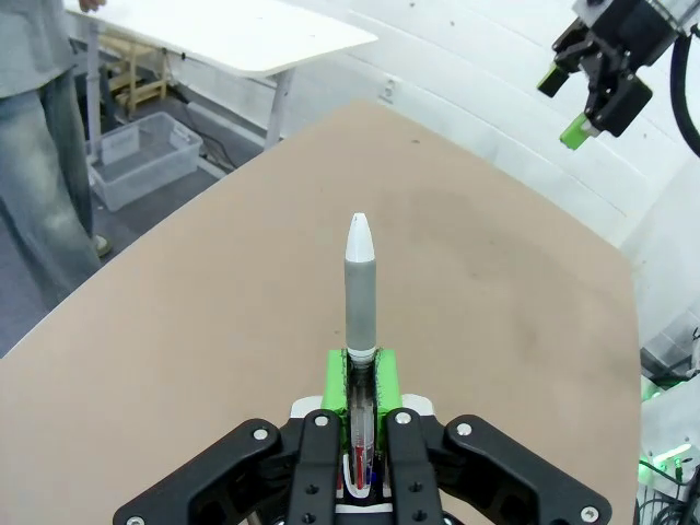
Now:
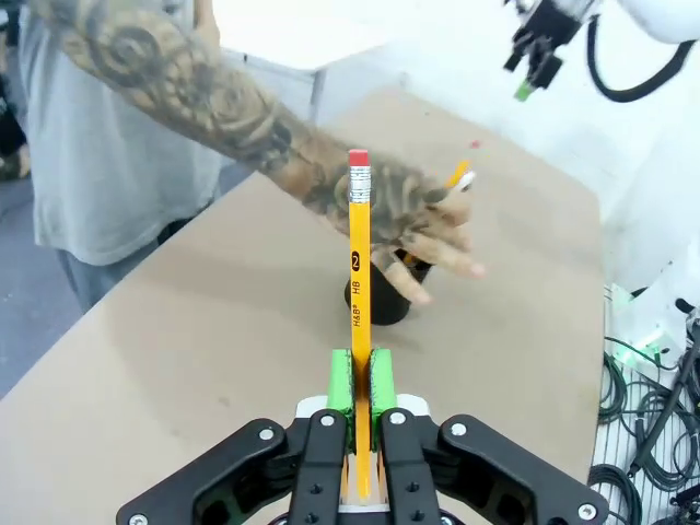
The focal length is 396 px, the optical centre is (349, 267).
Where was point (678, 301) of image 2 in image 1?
out of view
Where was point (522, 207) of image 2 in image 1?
[545, 297]
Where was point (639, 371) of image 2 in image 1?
[654, 487]
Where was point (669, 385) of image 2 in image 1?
[685, 497]
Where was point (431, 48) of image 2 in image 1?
[425, 52]
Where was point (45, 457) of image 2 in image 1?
out of view
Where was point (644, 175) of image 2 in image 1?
[657, 212]
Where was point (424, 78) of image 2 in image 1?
[415, 86]
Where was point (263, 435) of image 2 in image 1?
on the gripper
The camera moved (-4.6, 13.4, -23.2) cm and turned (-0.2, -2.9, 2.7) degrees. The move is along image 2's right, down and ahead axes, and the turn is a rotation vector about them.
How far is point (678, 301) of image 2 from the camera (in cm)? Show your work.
In image 1: out of view, so can't triangulate
Depth ≈ 58.7 cm
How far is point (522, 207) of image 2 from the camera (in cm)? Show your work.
In image 1: (545, 297)
Lens distortion: too large to triangulate
Depth ≈ 67.2 cm
